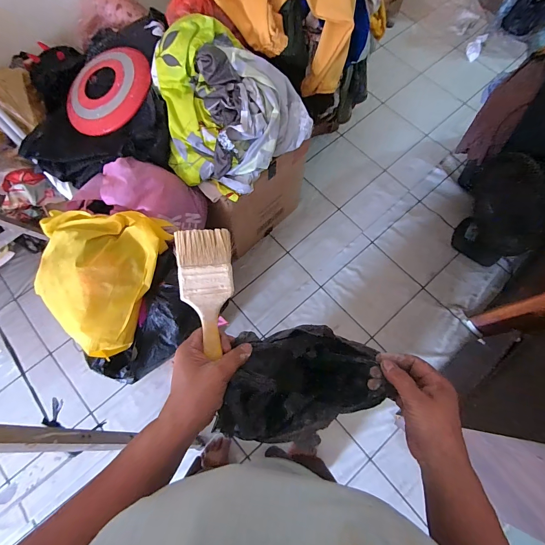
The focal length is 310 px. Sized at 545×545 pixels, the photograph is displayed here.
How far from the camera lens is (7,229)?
109.4 cm

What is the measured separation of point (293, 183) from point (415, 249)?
0.640m

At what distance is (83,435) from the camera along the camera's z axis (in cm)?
61.9

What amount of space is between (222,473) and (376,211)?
142.4 centimetres

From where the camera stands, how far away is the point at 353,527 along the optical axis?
23.7cm

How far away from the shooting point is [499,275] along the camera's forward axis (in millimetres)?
1388

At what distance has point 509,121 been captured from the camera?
114.1 cm

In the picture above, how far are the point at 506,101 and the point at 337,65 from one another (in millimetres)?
661

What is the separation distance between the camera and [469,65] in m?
1.846

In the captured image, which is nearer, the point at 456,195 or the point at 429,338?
the point at 429,338

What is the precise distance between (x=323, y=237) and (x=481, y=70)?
56.90 inches

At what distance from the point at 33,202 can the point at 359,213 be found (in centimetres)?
125.8

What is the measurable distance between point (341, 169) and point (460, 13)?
4.727 ft

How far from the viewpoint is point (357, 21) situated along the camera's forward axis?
1.000 meters

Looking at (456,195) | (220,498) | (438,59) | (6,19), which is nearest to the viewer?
(220,498)

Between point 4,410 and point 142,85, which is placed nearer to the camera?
point 142,85

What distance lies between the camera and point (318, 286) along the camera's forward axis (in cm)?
139.4

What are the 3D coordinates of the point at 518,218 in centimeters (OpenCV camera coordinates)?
(101.7, -22.4, 129.1)

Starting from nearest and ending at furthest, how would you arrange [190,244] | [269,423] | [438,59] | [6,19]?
[190,244] → [269,423] → [6,19] → [438,59]

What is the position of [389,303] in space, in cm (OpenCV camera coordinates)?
(49.5, 13.0, 132.1)

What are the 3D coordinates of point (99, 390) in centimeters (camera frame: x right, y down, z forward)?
(-66.0, 45.0, 119.6)

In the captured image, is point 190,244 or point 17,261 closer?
point 190,244

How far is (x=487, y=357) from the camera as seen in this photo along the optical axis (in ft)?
3.427
